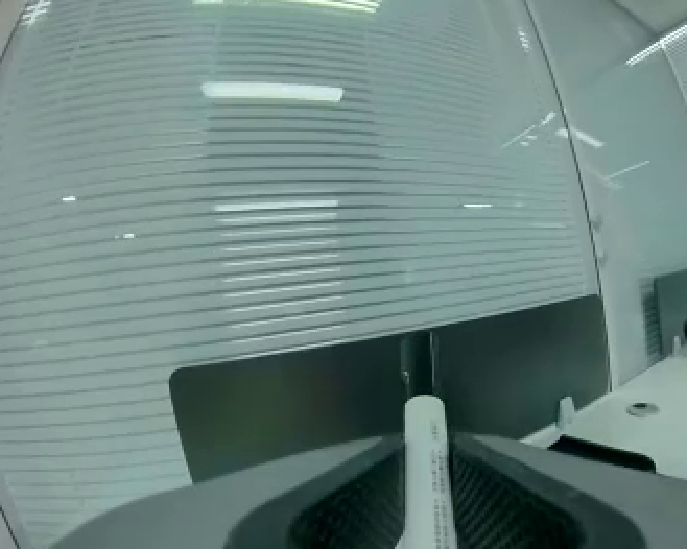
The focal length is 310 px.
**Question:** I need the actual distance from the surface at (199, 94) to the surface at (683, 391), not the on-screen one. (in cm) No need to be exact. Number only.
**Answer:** 110

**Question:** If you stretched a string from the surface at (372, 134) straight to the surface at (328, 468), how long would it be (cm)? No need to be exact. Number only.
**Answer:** 53

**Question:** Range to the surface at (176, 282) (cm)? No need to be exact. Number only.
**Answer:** 42

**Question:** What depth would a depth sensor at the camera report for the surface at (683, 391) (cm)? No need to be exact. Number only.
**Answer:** 41

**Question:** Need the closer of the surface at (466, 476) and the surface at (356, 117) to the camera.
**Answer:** surface at (466, 476)

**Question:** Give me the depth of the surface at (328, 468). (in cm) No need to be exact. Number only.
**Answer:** 8

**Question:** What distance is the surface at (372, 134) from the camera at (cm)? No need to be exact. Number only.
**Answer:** 52

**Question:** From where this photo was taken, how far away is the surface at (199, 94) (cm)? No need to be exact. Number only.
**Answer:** 46

